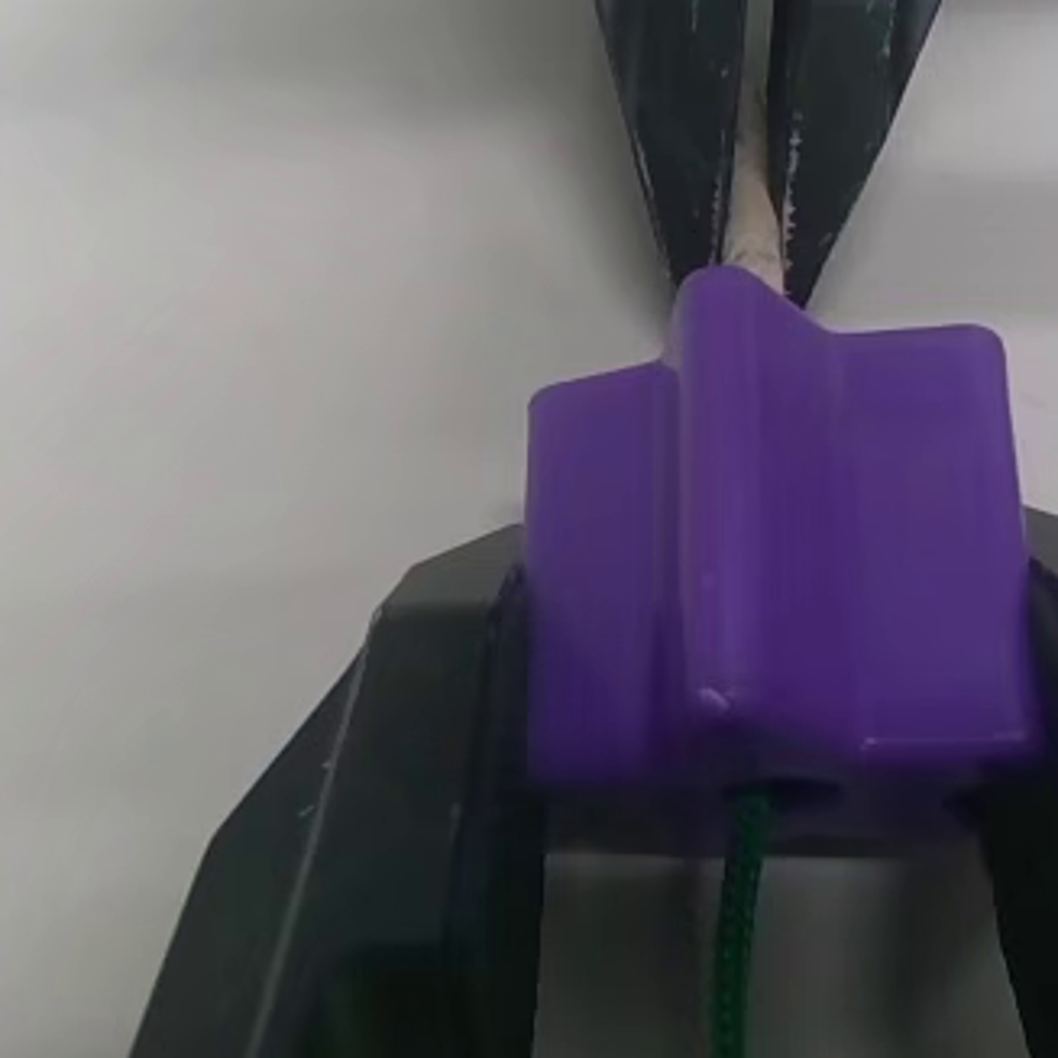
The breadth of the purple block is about 1.2 inches.
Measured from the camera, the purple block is 2.8 inches away.
